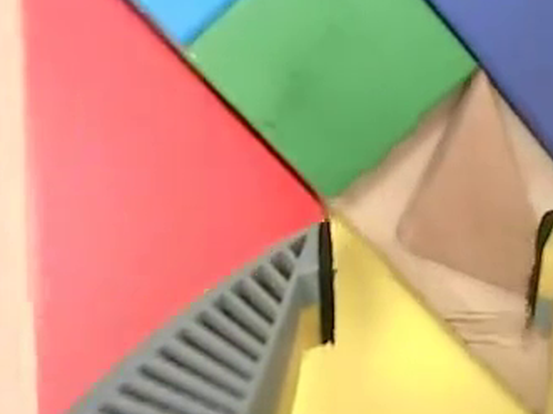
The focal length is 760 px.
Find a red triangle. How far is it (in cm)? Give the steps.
Position in the image: (159, 192)
Edges: (28, 167), (275, 157)
Apparent span = √((275 − 28)² + (167 − 157)²) = 247 px
Actual span ≈ 4.2 cm
Distance from the camera = focal length × actual span / apparent span = 760 × 4.2 / 247 = 12.9 cm
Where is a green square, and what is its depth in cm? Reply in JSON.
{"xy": [333, 57], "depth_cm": 13.1}
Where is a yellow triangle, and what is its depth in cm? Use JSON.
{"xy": [396, 393], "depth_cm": 14.6}
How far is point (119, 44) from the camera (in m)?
0.128
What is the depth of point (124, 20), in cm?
12.8
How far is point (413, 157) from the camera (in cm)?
14.0
